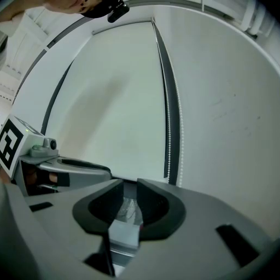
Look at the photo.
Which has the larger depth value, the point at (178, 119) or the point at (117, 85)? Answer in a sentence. The point at (117, 85), it's more distant.
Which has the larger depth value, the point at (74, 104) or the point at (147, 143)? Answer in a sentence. The point at (74, 104), it's more distant.
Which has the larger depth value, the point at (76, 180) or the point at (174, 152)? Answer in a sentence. The point at (174, 152), it's more distant.
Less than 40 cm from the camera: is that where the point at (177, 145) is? yes
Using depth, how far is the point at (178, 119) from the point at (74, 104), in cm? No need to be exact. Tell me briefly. Best guess: 46 cm.
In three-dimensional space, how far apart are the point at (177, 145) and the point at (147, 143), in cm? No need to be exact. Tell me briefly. Just about 9 cm.
